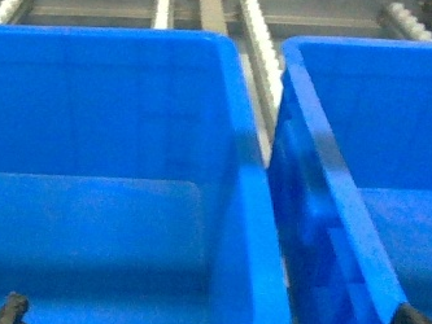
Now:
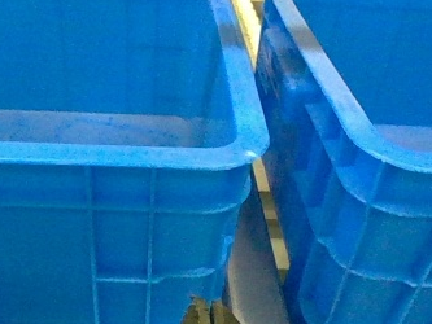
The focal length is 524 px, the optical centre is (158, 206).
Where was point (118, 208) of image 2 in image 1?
out of view
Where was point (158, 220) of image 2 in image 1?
out of view
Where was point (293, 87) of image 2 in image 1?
[315, 210]
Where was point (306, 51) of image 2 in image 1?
[330, 172]
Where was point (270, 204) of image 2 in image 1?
hidden
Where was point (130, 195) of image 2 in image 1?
out of view
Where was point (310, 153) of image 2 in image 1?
[332, 280]
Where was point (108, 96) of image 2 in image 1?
[118, 161]
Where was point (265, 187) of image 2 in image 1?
hidden
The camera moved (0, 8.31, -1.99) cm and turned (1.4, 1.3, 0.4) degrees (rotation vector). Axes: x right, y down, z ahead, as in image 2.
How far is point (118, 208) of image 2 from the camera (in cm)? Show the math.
Same point in image 1: out of view, so can't triangulate
Depth ≈ 23.9 cm
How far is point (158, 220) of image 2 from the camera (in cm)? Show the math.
Same point in image 1: out of view, so can't triangulate
Depth ≈ 24.7 cm
